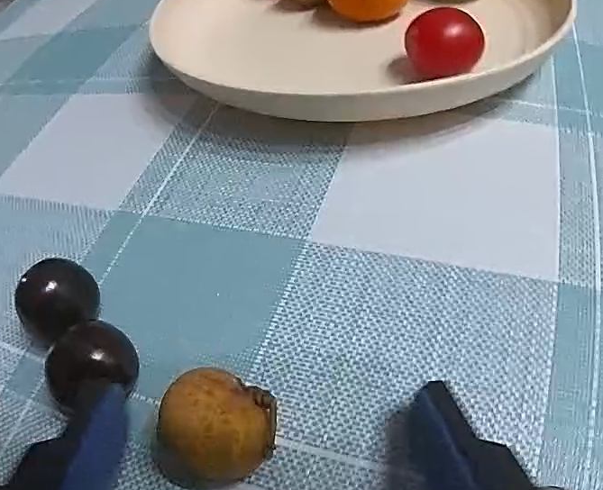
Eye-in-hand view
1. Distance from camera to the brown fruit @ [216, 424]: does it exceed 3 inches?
Yes
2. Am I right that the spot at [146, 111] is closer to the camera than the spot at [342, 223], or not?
No
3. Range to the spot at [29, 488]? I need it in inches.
2.9
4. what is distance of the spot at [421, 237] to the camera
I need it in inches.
6.7
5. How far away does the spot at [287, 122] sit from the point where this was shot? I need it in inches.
8.7
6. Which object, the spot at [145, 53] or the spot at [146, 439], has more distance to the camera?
spot at [145, 53]
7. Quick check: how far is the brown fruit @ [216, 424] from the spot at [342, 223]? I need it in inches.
3.4
